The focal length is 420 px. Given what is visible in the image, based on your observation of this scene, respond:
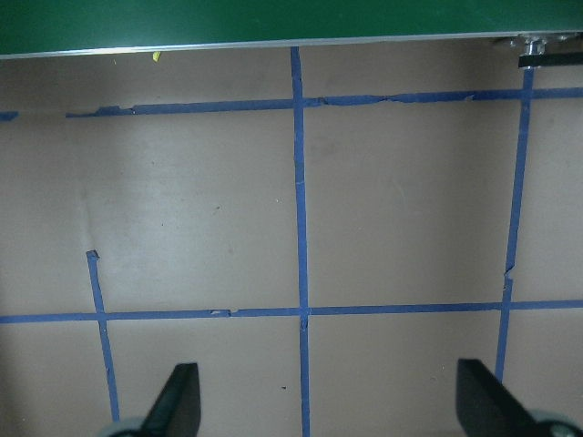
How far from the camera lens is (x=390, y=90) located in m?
0.445

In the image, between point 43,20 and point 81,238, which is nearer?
point 43,20

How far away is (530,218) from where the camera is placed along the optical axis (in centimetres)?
47.5

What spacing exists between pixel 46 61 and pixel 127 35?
0.140 m

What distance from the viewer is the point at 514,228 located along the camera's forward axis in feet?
1.569

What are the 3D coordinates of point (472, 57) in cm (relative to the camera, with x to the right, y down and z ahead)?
(18.3, -16.6, 43.5)

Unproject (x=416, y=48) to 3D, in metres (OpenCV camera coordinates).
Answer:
(0.125, -0.175, 0.434)

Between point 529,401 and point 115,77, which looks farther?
point 529,401

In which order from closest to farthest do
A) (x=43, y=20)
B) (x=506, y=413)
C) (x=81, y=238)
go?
(x=506, y=413) → (x=43, y=20) → (x=81, y=238)

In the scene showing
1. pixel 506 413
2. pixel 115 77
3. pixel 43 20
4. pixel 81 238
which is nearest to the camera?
pixel 506 413

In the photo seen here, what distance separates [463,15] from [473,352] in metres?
0.381

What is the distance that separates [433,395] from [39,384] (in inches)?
19.83

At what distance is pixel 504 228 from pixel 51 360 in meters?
0.574

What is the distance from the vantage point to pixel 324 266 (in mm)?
493

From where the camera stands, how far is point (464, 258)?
487 mm

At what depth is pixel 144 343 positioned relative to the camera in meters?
0.523

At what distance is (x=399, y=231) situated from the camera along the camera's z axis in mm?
481

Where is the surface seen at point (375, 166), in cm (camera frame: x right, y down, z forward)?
(8.9, -5.7, 46.4)

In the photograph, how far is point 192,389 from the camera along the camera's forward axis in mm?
137

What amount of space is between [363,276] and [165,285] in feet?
0.774

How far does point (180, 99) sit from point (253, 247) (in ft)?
0.594

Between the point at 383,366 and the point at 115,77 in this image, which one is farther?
the point at 383,366

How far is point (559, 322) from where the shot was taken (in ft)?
1.656
